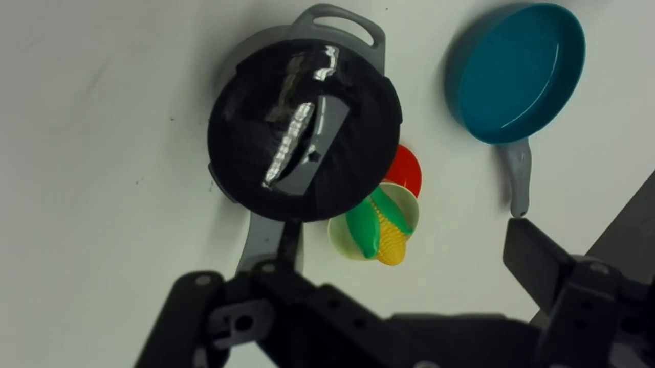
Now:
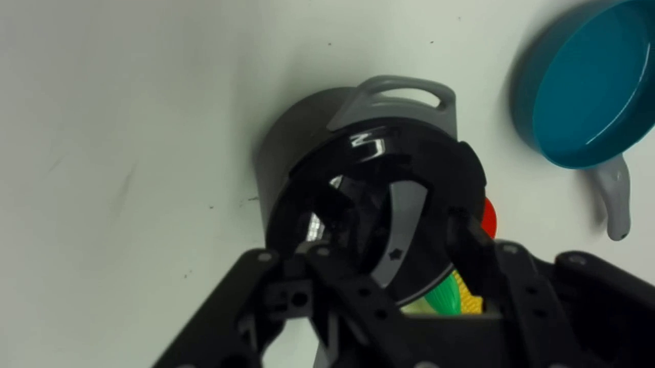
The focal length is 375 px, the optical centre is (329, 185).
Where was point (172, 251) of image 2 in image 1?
[123, 158]
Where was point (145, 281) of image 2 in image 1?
[91, 183]
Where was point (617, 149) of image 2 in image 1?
[525, 133]
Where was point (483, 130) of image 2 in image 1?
[421, 100]
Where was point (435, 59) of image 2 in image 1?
[386, 24]
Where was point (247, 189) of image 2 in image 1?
[204, 111]
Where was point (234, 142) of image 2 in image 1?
[198, 62]
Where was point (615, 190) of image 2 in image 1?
[519, 171]
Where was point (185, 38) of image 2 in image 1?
out of view
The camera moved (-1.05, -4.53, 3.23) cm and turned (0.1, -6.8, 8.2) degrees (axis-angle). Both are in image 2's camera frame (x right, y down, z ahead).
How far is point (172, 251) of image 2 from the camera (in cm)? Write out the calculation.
In image 1: (123, 158)
Lens distortion: small
Corrected for the turn = (123, 158) rotated by (-0.1, 6.8, -8.2) degrees = (176, 185)
Disparity in y = 185 − 251 = -66 px
Pixels from centre = 185 − 185 = 0 px
Depth = (focal length × move down − pixels from centre × move ahead) / disparity = (375 × (-4.53) − 0 × 3.23) / (-66) = (-1698.75 − 0) / (-66) = -1698.75 / (-66) = 25.7 cm
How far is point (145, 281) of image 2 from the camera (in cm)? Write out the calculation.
In image 1: (91, 183)
Lens distortion: small
Corrected for the turn = (91, 183) rotated by (-0.1, 6.8, -8.2) degrees = (151, 213)
Disparity in y = 213 − 281 = -68 px
Pixels from centre = 213 − 185 = 28 px
Depth = (focal length × move down − pixels from centre × move ahead) / disparity = (375 × (-4.53) − 28 × 3.23) / (-68) = (-1698.75 − 90.44) / (-68) = -1789.19 / (-68) = 26.3 cm
